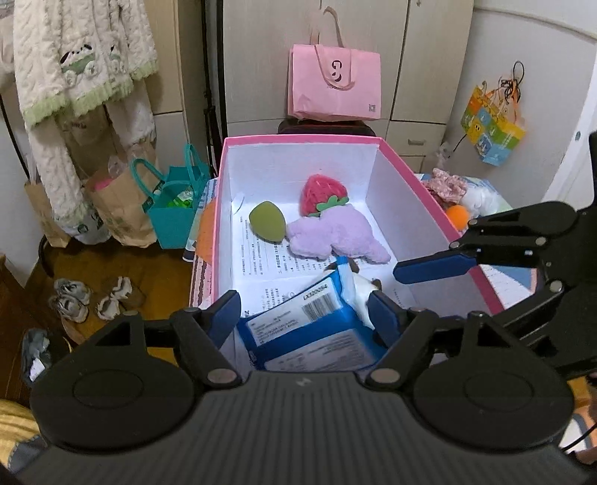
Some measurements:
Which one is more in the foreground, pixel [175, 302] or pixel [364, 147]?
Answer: Pixel [364, 147] is closer.
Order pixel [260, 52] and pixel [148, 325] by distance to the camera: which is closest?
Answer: Pixel [148, 325] is in front.
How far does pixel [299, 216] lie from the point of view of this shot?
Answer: I'd estimate 37.6cm.
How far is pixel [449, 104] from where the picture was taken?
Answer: It's 109.3cm away.
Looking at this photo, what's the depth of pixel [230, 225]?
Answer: About 32.6cm from the camera.
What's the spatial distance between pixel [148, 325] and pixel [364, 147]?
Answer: Roughly 32.8cm.
